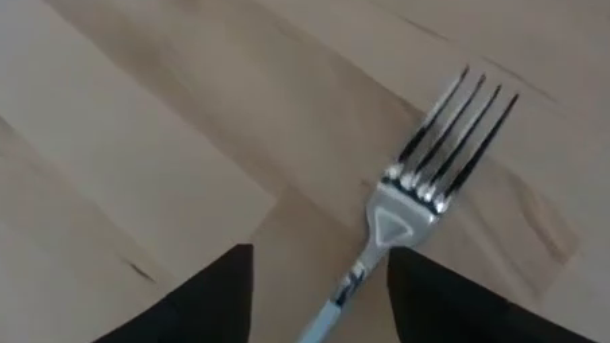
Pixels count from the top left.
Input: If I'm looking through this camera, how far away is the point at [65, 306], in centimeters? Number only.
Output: 13.1
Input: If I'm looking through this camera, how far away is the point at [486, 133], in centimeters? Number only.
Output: 14.0
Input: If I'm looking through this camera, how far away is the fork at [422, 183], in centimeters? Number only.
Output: 13.4
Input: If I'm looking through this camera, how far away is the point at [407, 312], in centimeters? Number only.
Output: 9.3
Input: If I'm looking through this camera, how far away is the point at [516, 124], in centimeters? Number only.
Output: 14.1
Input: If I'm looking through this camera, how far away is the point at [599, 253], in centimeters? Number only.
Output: 12.8
